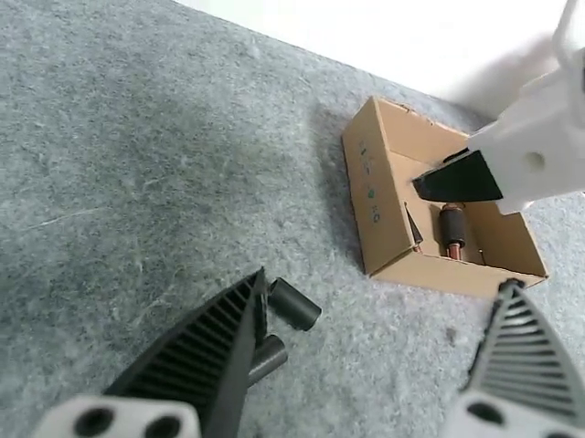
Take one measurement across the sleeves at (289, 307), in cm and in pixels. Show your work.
Actual size ≈ 1.9 cm
Edge pixels: (282, 317), (301, 293)
Apparent size = √((301 - 282)² + (317 - 293)²) = 31 px
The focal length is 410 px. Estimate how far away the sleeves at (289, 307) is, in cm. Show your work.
Depth = focal length × actual size / apparent size = 410 × 1.9 / 31 = 25.1 cm
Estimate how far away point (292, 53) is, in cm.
42.9
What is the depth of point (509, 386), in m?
0.081
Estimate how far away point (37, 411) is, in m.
0.178
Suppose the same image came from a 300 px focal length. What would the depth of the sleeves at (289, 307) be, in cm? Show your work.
Depth = focal length × actual size / apparent size = 300 × 1.9 / 31 = 18.4 cm
